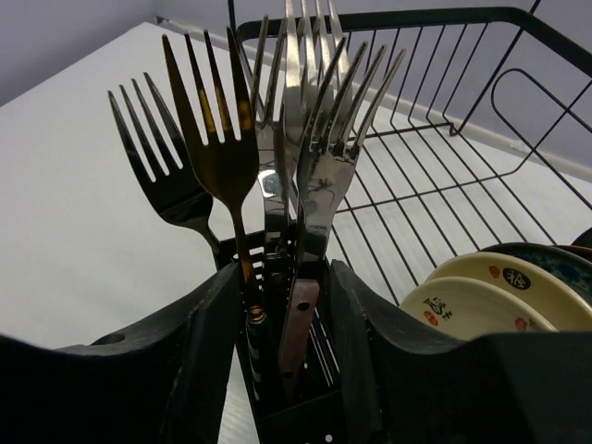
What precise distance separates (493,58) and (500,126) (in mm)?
89

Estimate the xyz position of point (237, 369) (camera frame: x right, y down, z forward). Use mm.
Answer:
(-47, 113, 285)

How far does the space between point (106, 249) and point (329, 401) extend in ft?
0.870

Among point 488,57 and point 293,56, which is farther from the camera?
point 488,57

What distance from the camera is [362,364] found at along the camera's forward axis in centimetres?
7.6

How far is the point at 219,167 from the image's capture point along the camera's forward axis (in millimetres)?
131

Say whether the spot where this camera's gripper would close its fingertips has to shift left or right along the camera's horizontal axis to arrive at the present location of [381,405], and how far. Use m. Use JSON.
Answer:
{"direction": "right", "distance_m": 0.020}

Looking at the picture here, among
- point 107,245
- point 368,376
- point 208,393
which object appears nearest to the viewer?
point 368,376

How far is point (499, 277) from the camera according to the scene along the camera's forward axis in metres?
0.230

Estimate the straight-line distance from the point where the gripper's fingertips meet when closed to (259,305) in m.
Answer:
0.021

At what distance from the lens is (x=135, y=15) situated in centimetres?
58.3

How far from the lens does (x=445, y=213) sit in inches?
15.16

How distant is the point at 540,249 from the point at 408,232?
0.143m

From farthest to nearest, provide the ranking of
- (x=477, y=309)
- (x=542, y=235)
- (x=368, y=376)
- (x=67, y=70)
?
1. (x=67, y=70)
2. (x=542, y=235)
3. (x=477, y=309)
4. (x=368, y=376)

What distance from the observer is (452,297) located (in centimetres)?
23.8

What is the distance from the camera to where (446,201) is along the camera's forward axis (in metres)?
0.393

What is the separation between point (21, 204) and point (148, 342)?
0.376 meters

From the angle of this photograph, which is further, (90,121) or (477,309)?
(90,121)

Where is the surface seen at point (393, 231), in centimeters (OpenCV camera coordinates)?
(9.6, 0.7, 36.6)

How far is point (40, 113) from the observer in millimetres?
432

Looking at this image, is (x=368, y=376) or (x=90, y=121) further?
(x=90, y=121)

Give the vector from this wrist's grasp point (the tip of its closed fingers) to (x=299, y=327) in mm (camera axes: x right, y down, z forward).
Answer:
(6, 26, 13)

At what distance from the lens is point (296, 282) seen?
152 millimetres

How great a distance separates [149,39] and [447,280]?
1.798ft

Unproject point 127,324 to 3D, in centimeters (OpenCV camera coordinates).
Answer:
(-14.0, 8.1, 29.7)

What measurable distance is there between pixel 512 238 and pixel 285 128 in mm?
331

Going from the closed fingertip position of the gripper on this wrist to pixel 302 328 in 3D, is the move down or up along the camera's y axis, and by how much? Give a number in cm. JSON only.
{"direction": "down", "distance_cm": 2.7}
